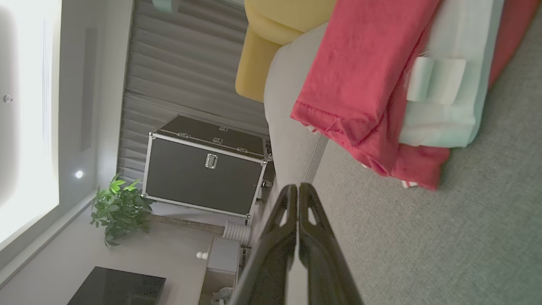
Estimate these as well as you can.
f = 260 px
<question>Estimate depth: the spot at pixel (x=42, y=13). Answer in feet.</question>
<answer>8.5 feet or so.</answer>
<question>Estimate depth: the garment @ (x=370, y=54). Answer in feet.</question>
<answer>0.6 feet or so.</answer>
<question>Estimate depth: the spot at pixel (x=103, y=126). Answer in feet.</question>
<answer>12.3 feet or so.</answer>
